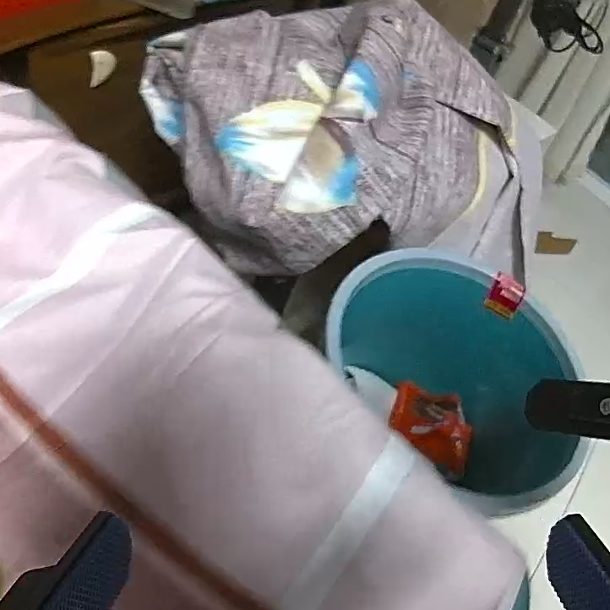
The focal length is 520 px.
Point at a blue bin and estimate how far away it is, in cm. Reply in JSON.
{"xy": [409, 314], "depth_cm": 48.9}
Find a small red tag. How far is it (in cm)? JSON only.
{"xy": [508, 291], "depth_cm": 45.0}
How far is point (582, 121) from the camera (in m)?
1.243
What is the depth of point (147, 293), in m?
0.255
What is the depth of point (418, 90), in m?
0.462
